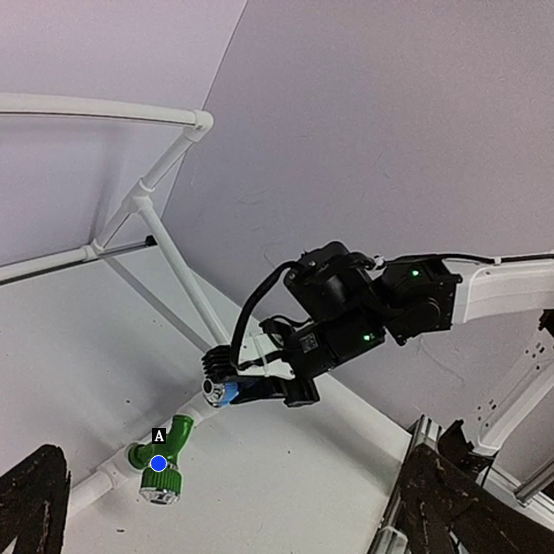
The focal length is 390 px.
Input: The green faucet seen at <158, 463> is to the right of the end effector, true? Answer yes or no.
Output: No.
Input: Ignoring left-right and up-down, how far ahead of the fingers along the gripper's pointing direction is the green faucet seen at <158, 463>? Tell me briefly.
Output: Close to 16.0 centimetres.
